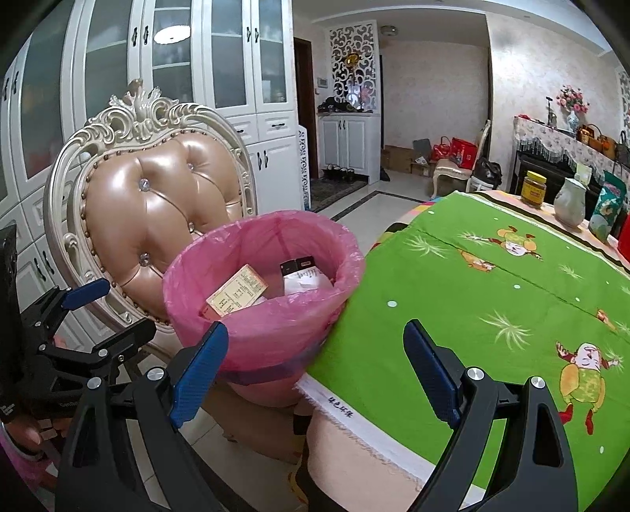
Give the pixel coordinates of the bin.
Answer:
[276,327]

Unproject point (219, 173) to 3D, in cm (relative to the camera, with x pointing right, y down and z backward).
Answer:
(-22.3, -19.9, -49.8)

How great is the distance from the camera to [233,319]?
181 millimetres

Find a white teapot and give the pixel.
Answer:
(571, 207)

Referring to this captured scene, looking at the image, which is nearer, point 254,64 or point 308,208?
point 254,64

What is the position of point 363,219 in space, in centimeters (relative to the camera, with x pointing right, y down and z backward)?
(44.1, -38.6, -226.0)

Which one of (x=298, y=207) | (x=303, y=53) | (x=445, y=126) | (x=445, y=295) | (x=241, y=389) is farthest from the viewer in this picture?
(x=445, y=126)

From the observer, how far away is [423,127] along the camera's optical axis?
324.2 cm

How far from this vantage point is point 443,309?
9.91 inches

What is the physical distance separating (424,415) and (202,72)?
5.343 feet

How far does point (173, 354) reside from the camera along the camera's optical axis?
1.299ft

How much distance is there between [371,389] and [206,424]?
0.938m

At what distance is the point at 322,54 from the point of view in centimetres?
256.9

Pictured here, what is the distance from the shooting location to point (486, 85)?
2.171m

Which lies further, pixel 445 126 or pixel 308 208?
pixel 445 126

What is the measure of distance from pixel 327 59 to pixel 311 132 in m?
1.245

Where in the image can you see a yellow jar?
[534,189]

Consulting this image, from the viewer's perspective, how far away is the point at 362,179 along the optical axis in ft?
10.533

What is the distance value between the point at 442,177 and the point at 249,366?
3052 mm

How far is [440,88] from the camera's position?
2682 millimetres

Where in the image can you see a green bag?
(608, 213)
